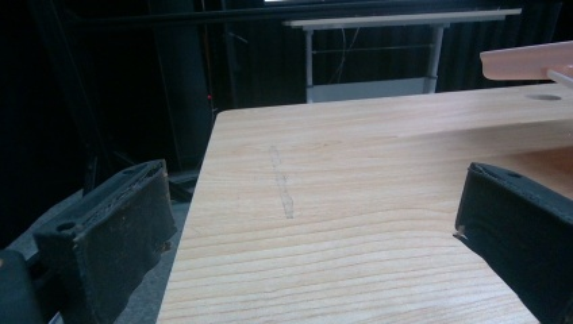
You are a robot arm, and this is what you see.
In the real scene, pixel (262,270) and pixel (185,276) are separated by 46 millimeters, point to point.
Pixel (185,276) has a depth from the camera of 176 millimeters.
The camera sees pixel (446,309) at a depth of 146 millimeters.
distance from pixel (392,243) to pixel (187,143) is roughly 1007 millimeters
The real-world distance between pixel (187,103) and pixel (392,49) is approximately 789 millimeters.
The range from the camera to pixel (392,49) is 1111 millimeters.
